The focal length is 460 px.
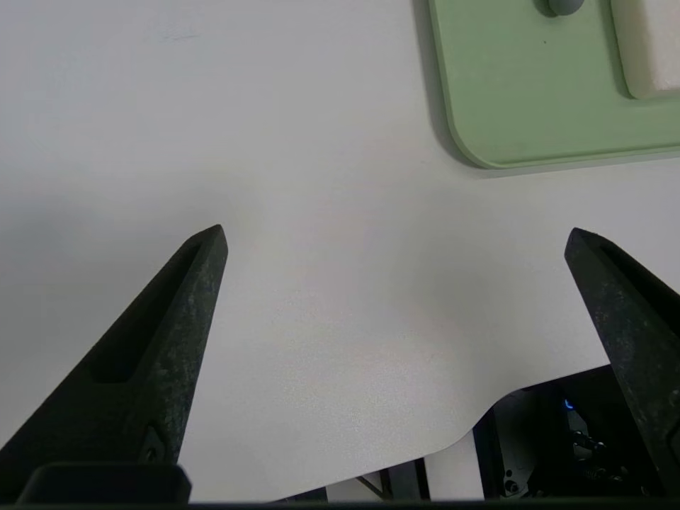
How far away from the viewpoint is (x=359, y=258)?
0.27m

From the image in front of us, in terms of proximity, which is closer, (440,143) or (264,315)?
(264,315)

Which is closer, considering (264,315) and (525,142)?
(264,315)

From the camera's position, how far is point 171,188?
0.817 feet

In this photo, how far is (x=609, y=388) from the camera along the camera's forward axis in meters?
0.41

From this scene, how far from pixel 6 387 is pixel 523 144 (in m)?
0.32

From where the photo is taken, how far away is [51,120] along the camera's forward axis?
0.781 feet

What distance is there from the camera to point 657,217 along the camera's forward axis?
1.056 feet

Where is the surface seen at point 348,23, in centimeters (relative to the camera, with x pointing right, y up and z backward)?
(0.6, 14.1, -27.7)

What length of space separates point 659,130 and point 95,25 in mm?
375

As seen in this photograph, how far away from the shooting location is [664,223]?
0.32 meters

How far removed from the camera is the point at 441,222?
283 millimetres

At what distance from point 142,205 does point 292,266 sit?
0.281 feet

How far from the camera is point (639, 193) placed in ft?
1.05

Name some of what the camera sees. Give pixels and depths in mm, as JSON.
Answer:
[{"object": "green tray", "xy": [533, 107], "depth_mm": 300}, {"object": "white block", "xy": [665, 42], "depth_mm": 296}]

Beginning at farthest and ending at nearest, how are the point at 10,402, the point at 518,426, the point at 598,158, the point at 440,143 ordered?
the point at 518,426
the point at 598,158
the point at 440,143
the point at 10,402

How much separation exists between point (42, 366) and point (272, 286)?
0.12 metres

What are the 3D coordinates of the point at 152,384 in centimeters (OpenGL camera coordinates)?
(-3.3, -2.3, -8.1)
